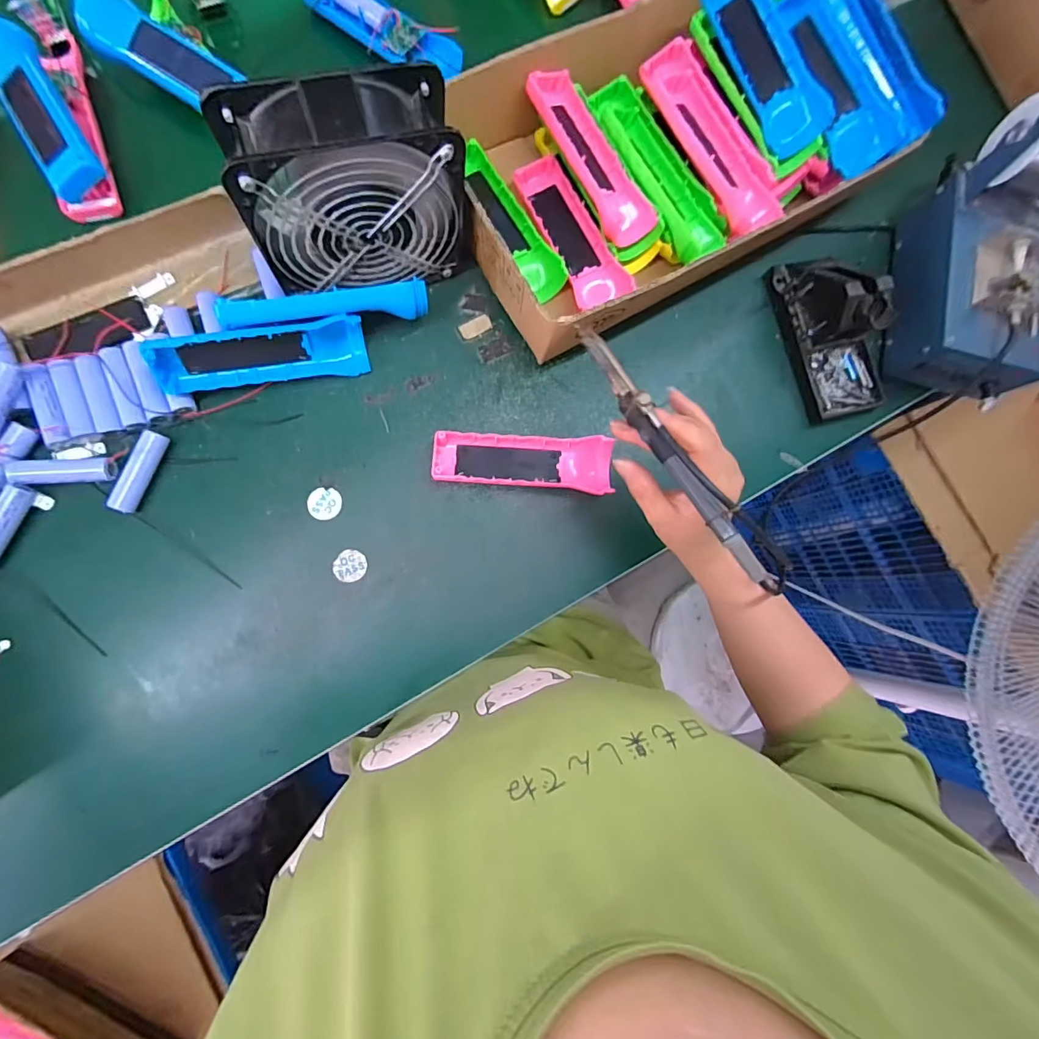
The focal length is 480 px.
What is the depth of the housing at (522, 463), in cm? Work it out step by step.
Edge pixels: (431, 461), (611, 465)
Physical span ≈ 15.7 cm
Apparent span = √((611 - 431)² + (465 - 461)²) = 180 px
Depth = focal length · physical span / apparent span = 480 · 15.7 / 180 = 41.9 cm
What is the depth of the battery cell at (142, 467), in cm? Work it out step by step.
Edge pixels: (157, 432), (117, 512)
Physical span ≈ 7.1 cm
Apparent span = √((157 - 117)² + (512 - 432)²) = 89 px
Depth = focal length · physical span / apparent span = 480 · 7.1 / 89 = 38.3 cm
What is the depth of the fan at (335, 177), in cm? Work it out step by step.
Edge pixels: (222, 177), (462, 177)
Physical span ≈ 17.9 cm
Apparent span = 462 - 222 = 240 px
Depth = focal length · physical span / apparent span = 480 · 17.9 / 240 = 35.8 cm
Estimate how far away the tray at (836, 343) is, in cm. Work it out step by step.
Edge pixels: (819, 260), (819, 424)
Physical span ≈ 15.3 cm
Apparent span = 424 - 260 = 164 px
Depth = focal length · physical span / apparent span = 480 · 15.3 / 164 = 44.8 cm
